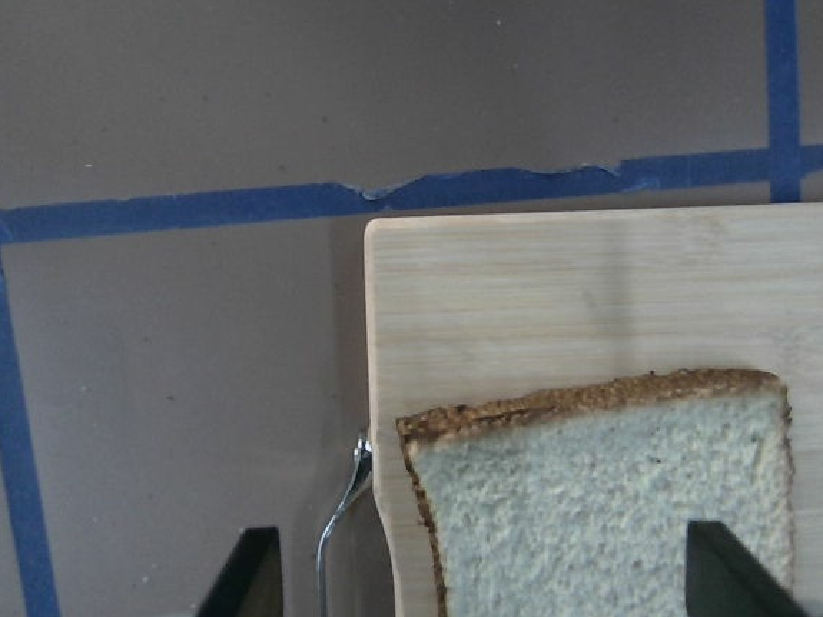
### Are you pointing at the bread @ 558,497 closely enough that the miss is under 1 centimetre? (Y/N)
N.

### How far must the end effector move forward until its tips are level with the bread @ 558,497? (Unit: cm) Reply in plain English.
Depth-wise, along the approach, the bread @ 558,497 lies in front of the fingers by 2.1 centimetres.

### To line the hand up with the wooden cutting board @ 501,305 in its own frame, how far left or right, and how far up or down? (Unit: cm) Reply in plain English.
The alignment correction needed for the wooden cutting board @ 501,305 in the gripper's own frame is 0.9 centimetres right and 5.2 centimetres up.

